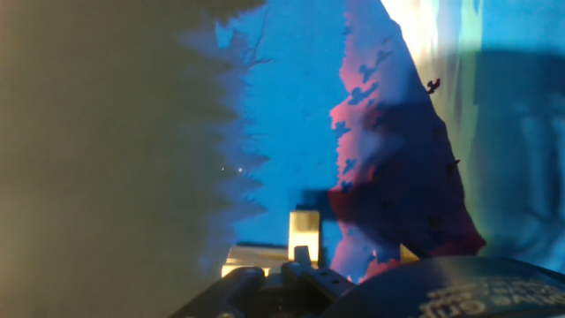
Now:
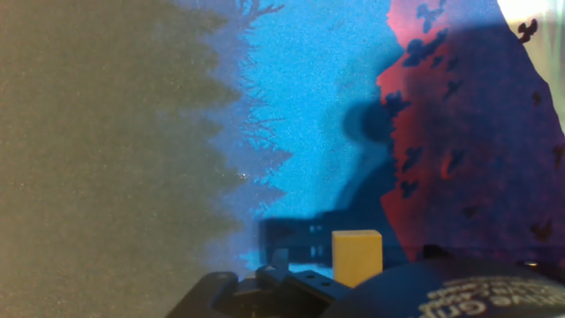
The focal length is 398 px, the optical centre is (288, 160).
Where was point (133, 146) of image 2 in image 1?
[165, 145]
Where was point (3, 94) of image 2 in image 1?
[81, 104]
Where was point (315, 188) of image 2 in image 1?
[284, 182]
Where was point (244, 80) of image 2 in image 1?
[242, 107]
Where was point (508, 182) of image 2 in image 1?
[413, 186]
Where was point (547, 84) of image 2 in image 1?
[444, 122]
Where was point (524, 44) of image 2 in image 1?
[430, 95]
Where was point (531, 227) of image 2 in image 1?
[426, 217]
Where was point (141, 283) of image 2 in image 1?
[164, 236]
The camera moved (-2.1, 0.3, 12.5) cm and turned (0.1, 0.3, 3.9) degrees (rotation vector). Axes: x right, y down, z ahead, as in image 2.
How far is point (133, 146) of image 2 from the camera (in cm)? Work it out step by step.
Match in image 1: (165, 145)
Lens distortion: small
With the camera's turn undone = (165, 145) rotated by (-0.1, -0.3, -3.9) degrees = (162, 154)
Shift in x = 162 − 133 = 29 px
Pixels from centre = 162 − 288 = -126 px
Depth = (focal length × move right − pixels from centre × move ahead) ÷ shift = (398 × (-2.1) − (-126) × 12.5) ÷ 29 = (-835.8 − (-1575)) ÷ 29 = 739.2 ÷ 29 = 25.5 cm
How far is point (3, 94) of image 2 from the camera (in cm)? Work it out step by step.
Match in image 1: (81, 104)
Lens distortion: small
With the camera's turn undone = (81, 104) rotated by (-0.1, -0.3, -3.9) degrees = (75, 119)
Shift in x = 75 − 3 = 72 px
Pixels from centre = 75 − 288 = -213 px
Depth = (focal length × move right − pixels from centre × move ahead) ÷ shift = (398 × (-2.1) − (-213) × 12.5) ÷ 72 = (-835.8 − (-2662.5)) ÷ 72 = 1826.7 ÷ 72 = 25.4 cm
